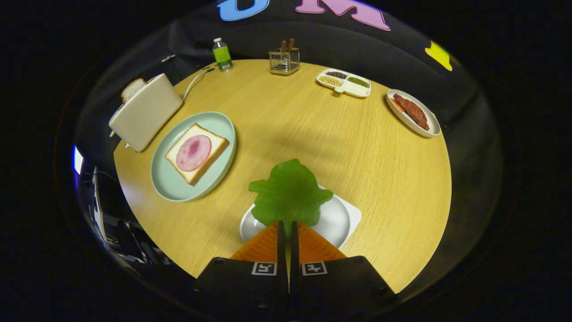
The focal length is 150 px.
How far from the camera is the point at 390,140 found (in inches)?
10.03

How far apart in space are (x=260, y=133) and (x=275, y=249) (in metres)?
0.243

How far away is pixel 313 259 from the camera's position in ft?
0.263

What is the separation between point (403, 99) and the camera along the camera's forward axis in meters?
0.290

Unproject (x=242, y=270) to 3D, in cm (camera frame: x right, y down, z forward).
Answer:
(-2.7, 6.8, 6.0)

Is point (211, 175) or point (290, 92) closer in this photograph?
point (211, 175)

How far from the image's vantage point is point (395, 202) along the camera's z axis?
0.644ft

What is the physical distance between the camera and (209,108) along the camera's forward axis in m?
0.333

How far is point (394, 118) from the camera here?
28.5cm

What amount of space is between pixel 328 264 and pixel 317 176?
0.170 metres

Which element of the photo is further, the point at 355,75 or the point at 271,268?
the point at 355,75

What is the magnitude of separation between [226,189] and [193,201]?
0.243 ft

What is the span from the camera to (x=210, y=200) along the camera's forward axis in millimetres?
215

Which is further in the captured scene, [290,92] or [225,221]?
[290,92]

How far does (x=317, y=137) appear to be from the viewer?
0.266 m

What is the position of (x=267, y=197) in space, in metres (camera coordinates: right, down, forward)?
(-0.028, 0.042, 0.171)

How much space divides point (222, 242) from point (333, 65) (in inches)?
28.44

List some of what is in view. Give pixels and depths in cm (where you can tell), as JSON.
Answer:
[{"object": "green leaf", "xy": [289, 192]}, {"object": "pale green plate", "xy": [172, 183], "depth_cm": 21.4}, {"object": "cream toaster", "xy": [147, 112]}, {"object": "round wooden table", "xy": [313, 129], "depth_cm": 27.6}, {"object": "green bottle", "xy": [222, 54]}, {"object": "white tray", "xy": [346, 219], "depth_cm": 18.2}]
